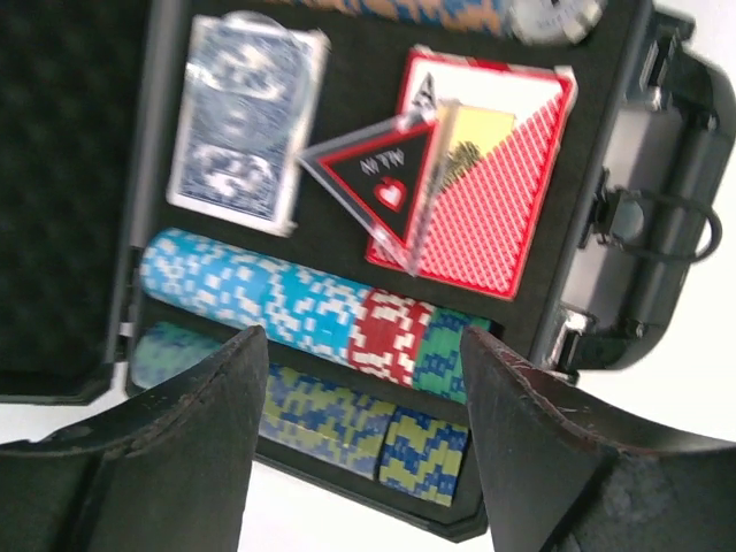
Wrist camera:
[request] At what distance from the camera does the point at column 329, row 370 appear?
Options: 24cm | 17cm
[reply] 24cm
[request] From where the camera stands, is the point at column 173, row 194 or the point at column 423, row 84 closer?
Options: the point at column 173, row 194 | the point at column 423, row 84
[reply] the point at column 423, row 84
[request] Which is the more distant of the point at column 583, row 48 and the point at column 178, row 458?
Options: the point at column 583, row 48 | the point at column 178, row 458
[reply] the point at column 583, row 48
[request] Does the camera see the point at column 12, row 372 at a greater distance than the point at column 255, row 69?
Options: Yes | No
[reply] Yes
